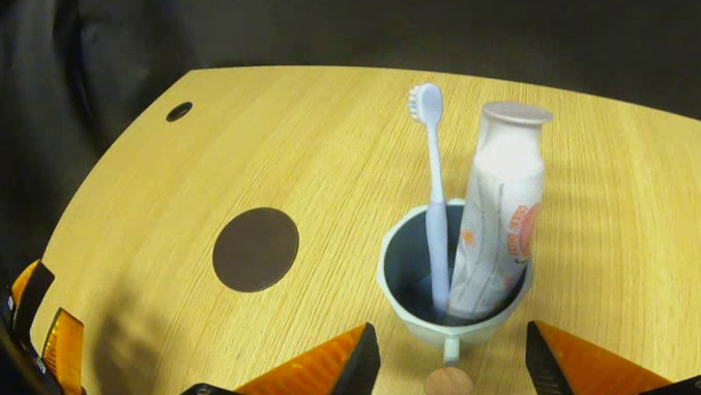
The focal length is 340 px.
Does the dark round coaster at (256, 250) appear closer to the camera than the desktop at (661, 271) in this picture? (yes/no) no
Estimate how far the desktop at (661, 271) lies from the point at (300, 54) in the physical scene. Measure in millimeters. 522 millimeters
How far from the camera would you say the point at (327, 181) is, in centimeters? 29.4 centimeters
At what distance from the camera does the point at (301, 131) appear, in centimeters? 35.2 centimeters
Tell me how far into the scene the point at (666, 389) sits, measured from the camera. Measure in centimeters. 4.5 centimeters
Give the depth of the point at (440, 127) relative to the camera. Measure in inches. 12.2 inches
